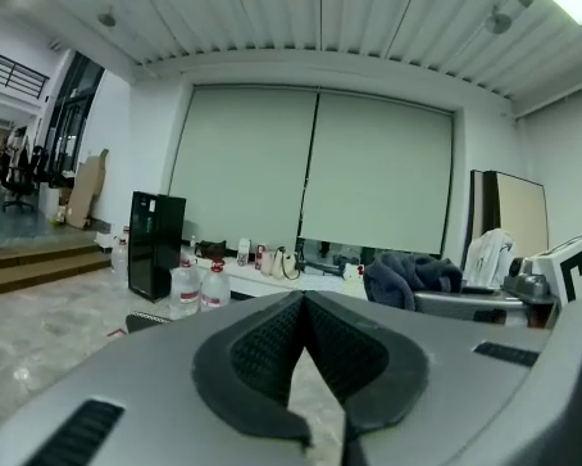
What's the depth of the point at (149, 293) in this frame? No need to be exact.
1.7 metres
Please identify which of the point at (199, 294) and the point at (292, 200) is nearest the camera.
the point at (199, 294)
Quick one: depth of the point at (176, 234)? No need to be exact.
1.9 metres
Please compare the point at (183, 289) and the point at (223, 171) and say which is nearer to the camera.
the point at (183, 289)
